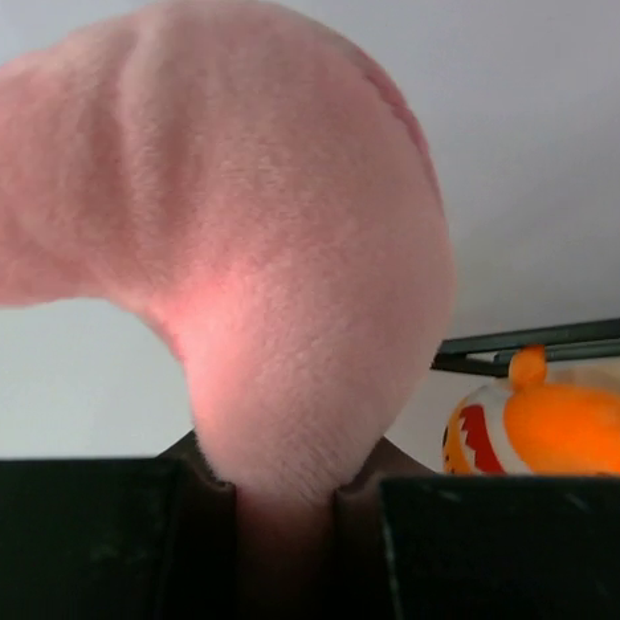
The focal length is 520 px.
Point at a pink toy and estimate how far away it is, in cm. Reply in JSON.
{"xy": [204, 163], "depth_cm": 6.8}
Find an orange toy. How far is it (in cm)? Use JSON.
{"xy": [525, 424], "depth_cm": 37.3}
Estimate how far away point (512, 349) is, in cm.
40.6
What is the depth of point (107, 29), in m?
0.071
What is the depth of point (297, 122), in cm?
6.9
